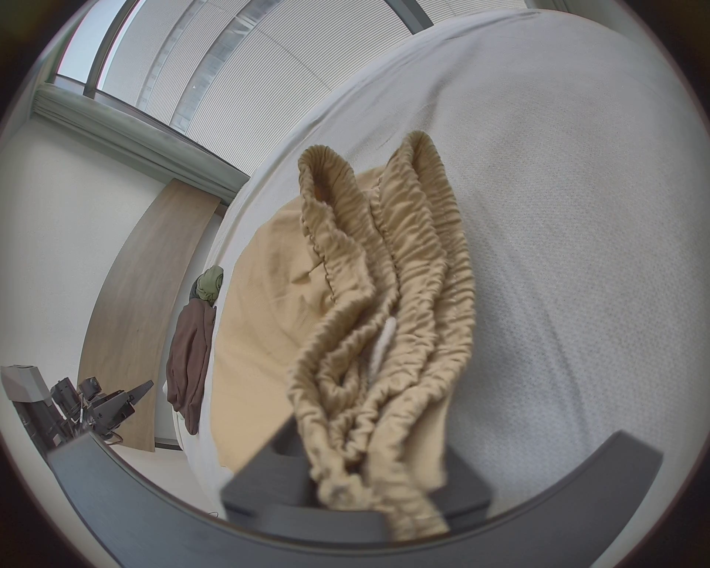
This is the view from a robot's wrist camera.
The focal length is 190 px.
Input: Tell me if the point at x=493, y=319 is nearer to the camera than 100 mm. (Y/N)
Output: Y
Input: What's the camera depth reading for the point at x=502, y=405?
Output: Its depth is about 52 mm.
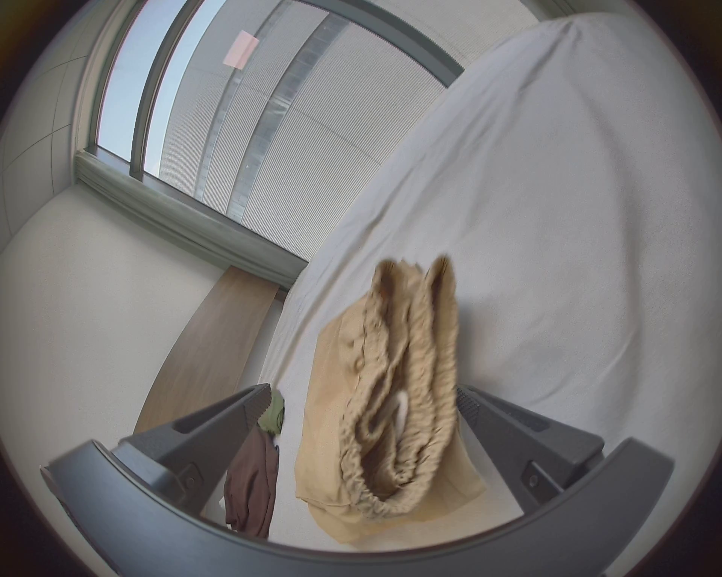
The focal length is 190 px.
Input: Tell me if the point at x=499, y=326 is nearer to the camera than 46 mm. (Y/N)
Output: N
Input: What's the camera depth reading for the point at x=465, y=194?
Output: Its depth is about 201 mm.
